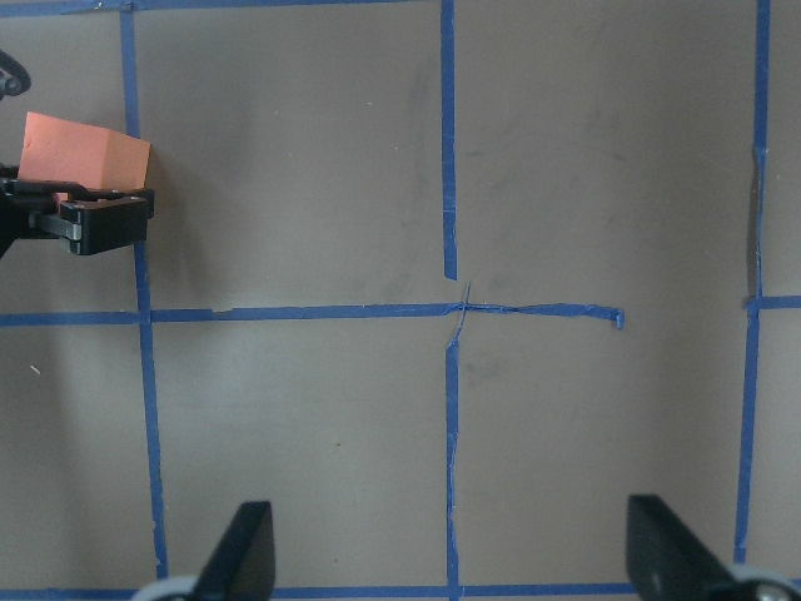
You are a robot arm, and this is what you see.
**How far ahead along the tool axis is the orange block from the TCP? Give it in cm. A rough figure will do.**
24

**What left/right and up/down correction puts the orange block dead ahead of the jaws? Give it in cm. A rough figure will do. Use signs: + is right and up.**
(-24, +13)

